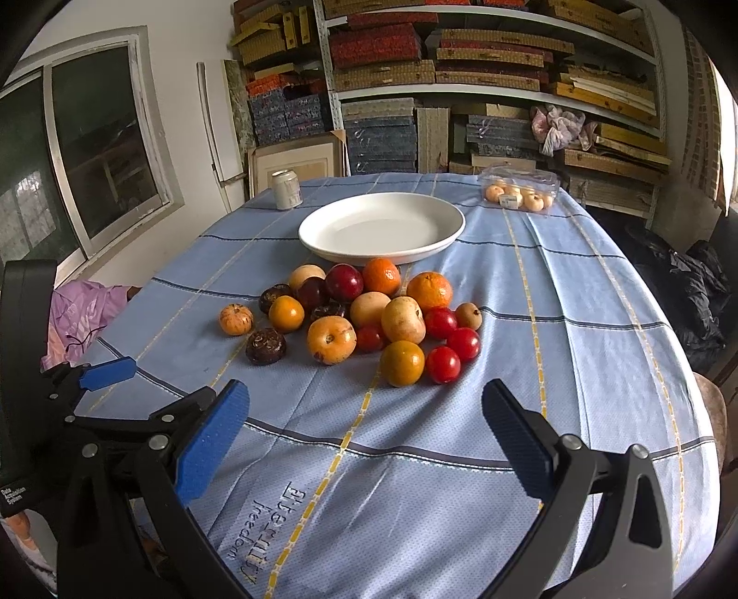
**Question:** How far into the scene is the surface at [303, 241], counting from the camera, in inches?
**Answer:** 15.1 in

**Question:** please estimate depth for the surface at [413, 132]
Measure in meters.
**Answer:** 1.271 m

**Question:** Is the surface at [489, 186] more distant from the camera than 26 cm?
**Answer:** Yep

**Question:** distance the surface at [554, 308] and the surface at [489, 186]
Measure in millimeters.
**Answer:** 365 mm

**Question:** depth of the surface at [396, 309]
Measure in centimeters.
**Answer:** 24.7 cm

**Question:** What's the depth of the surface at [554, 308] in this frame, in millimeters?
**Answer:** 272 mm

